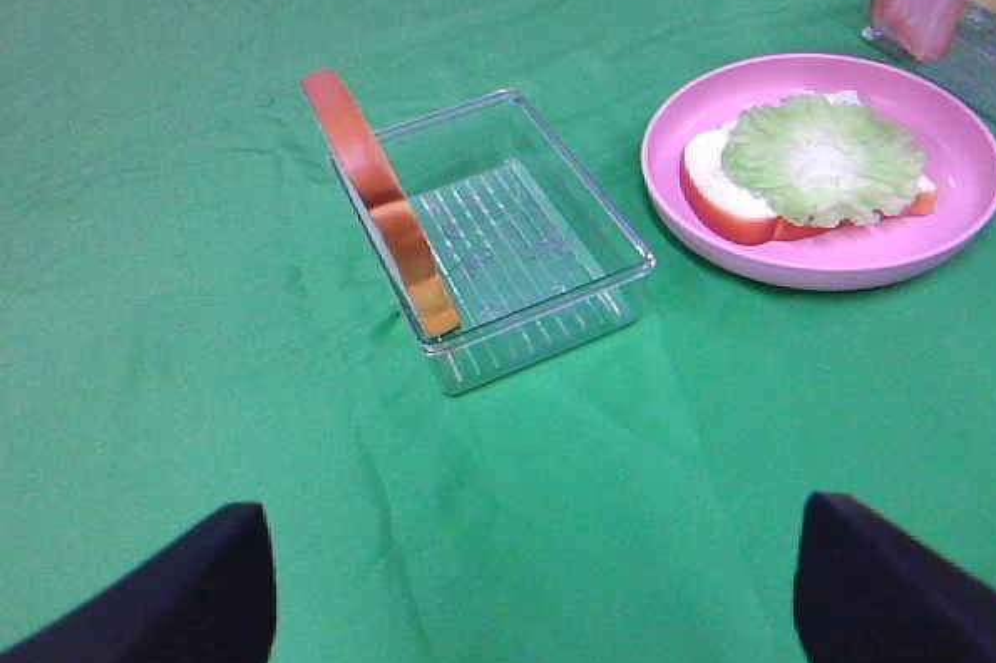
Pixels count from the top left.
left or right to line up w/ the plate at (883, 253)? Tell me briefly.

The lateral correction needed for the plate at (883, 253) is to the right.

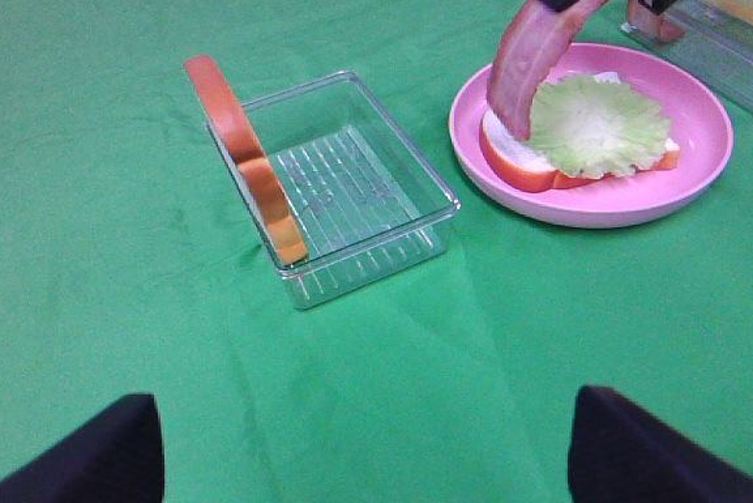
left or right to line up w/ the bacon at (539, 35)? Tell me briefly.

The lateral correction needed for the bacon at (539, 35) is to the right.

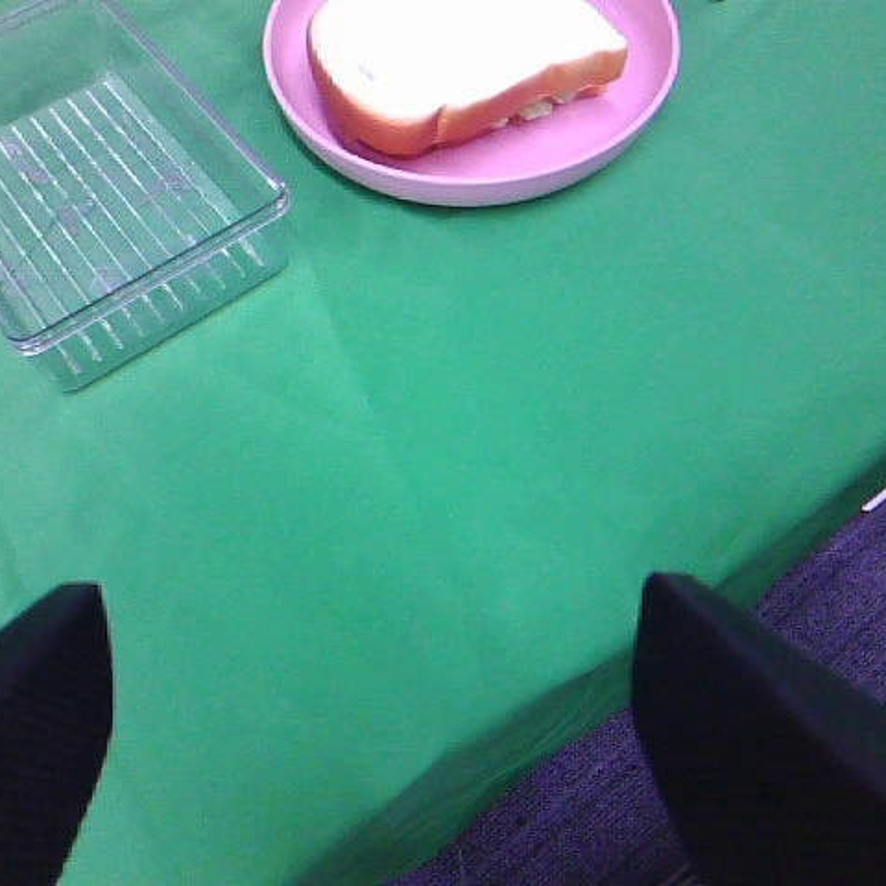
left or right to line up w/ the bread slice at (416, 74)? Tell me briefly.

The lateral correction needed for the bread slice at (416, 74) is to the right.

